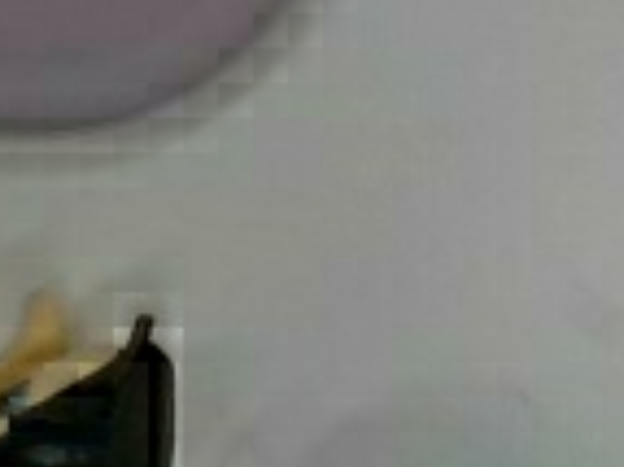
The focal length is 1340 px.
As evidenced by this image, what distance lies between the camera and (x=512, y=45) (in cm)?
53.8

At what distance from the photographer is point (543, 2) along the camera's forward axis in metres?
0.535

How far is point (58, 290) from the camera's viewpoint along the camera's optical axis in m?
0.539

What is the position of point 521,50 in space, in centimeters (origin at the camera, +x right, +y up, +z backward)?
(8.3, 7.3, -53.8)

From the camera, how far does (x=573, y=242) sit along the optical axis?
55.4 cm

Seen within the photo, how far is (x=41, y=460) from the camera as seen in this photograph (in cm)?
12.4

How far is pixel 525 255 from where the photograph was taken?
21.80 inches

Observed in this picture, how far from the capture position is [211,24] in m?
0.512

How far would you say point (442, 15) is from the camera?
532mm

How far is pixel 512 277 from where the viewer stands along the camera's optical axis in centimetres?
55.5

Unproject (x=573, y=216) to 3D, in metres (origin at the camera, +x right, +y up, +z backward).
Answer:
(0.105, 0.007, -0.553)

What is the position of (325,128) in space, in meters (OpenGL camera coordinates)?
(0.005, 0.042, -0.537)
